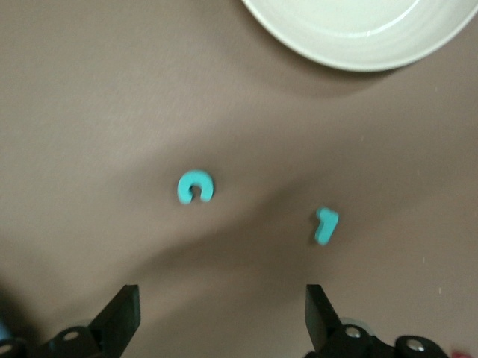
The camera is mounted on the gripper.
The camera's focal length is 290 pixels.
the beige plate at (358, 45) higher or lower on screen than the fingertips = higher
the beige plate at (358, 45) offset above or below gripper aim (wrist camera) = 15.5 cm up
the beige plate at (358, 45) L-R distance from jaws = 9.3 cm to the right
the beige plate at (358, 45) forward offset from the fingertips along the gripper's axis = 5.1 cm
